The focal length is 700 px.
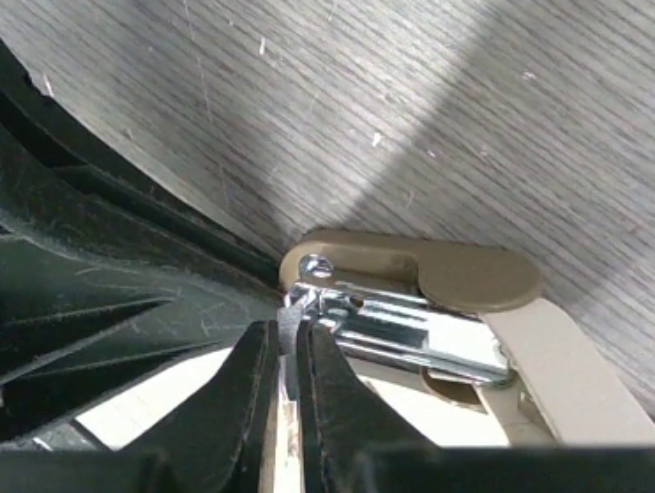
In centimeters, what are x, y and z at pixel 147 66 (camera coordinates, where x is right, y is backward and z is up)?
(-4.7, -17.9, 4.7)

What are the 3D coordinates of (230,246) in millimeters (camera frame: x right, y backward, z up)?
(-24, -171, 0)

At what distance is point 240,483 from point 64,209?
2.80 inches

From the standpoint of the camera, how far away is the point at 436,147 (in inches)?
6.14

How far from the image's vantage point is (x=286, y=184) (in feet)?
0.581

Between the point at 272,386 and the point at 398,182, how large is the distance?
66 millimetres

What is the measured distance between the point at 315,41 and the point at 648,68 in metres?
0.069

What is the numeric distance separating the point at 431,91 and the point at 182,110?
6.7 centimetres

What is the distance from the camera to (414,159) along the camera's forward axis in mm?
160

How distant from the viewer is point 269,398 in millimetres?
110

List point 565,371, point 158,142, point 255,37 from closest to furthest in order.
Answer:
point 565,371 < point 255,37 < point 158,142

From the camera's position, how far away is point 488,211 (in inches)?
6.21

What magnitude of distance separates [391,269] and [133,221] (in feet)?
0.197

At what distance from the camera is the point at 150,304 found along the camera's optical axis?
0.498 ft

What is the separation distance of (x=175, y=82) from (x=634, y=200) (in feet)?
0.368

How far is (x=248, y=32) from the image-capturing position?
0.536ft

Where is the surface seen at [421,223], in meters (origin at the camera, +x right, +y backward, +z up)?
(0.022, -0.166, 0.005)

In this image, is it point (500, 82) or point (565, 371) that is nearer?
point (565, 371)

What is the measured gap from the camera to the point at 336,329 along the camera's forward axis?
163 mm

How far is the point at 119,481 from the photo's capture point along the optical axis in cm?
3.4

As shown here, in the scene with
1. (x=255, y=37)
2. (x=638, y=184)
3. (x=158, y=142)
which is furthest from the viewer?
(x=158, y=142)

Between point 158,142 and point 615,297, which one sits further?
point 158,142

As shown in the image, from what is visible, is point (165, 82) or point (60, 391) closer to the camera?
point (60, 391)
